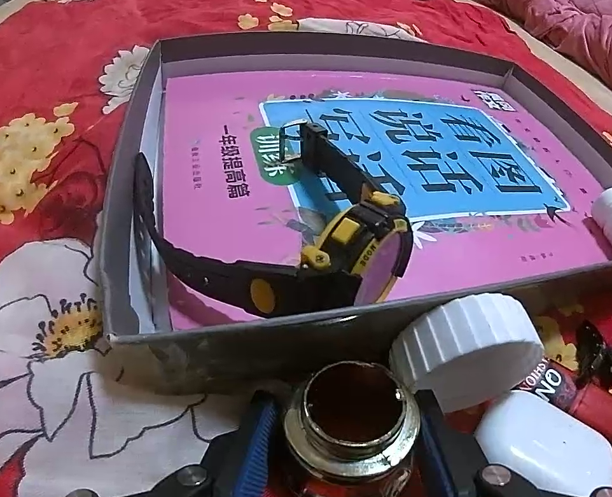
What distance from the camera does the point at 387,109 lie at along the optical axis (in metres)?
0.24

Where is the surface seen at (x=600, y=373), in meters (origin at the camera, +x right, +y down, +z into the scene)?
(0.126, 0.050, 0.127)

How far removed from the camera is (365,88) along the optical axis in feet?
0.85

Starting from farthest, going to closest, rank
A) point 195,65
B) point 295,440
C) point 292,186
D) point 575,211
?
point 195,65, point 575,211, point 292,186, point 295,440

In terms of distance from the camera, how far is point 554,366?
129 millimetres

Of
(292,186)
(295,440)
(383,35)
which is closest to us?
(295,440)

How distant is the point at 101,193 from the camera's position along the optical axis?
163 mm

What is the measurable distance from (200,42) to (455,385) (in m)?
0.26

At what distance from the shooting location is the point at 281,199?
16.9 centimetres

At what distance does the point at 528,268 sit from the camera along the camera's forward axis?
160 mm

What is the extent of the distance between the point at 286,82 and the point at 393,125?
0.263 ft

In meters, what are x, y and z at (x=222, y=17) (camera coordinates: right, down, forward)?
(-0.084, -0.223, 0.323)

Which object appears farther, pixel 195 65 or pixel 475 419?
pixel 195 65

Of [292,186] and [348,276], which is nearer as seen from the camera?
[348,276]

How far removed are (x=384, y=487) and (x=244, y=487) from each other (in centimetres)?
3.9

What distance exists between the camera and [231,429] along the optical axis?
0.10 m

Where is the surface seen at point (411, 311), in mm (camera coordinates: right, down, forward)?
(30, 17, 105)

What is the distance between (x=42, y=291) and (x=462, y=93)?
1.016ft

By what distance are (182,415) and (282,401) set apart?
3.1 cm

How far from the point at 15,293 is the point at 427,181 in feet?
0.63

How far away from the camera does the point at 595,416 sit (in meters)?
0.11

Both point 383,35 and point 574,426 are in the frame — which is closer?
point 574,426

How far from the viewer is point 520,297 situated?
12.3 centimetres
